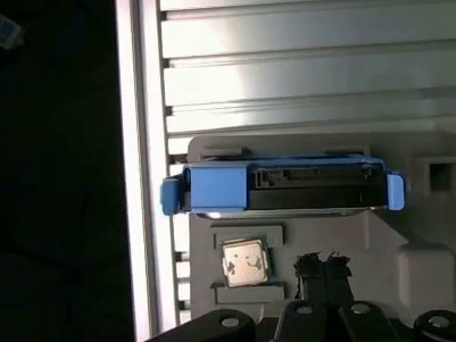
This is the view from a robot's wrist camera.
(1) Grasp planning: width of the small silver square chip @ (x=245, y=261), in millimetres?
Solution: about 36mm
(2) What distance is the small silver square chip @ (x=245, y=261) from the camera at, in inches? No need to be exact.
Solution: about 14in
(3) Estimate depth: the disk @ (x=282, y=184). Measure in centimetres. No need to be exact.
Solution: about 21cm
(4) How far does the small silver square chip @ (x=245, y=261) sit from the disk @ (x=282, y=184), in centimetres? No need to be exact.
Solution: about 16cm
